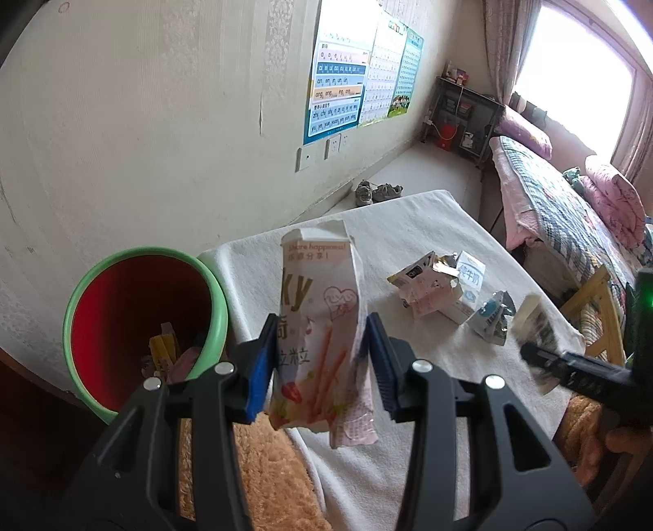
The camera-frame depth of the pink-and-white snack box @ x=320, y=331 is 9.6 cm.
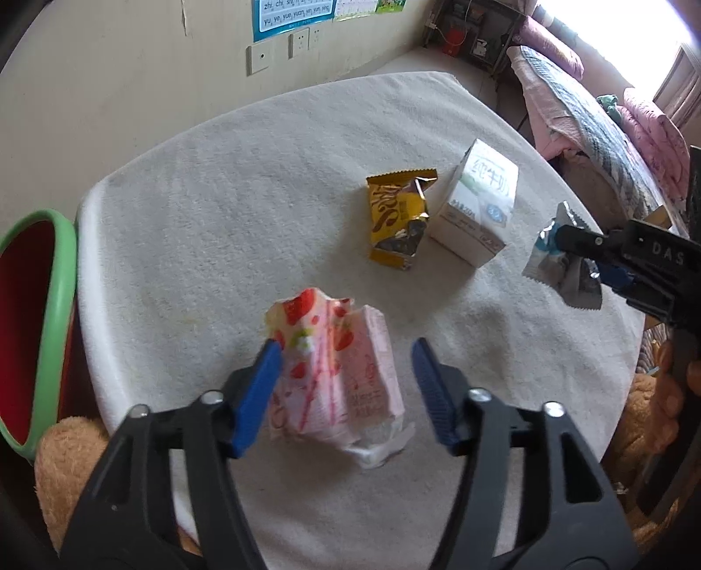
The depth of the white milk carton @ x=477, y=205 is 16.7 cm.
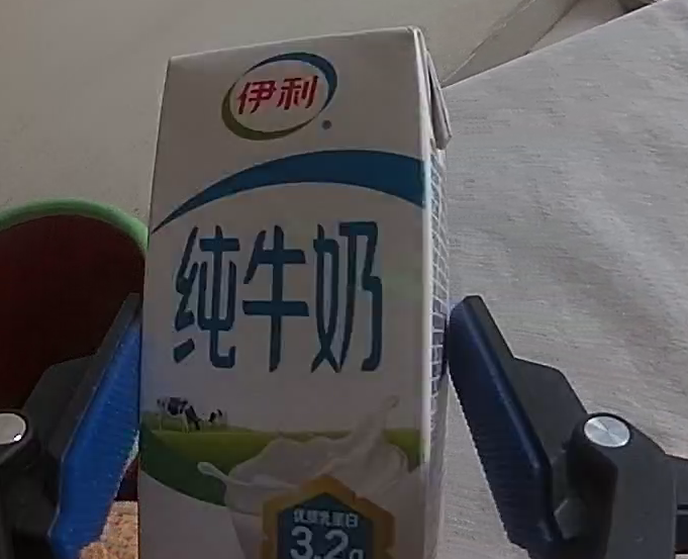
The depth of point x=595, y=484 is 7.4 cm.
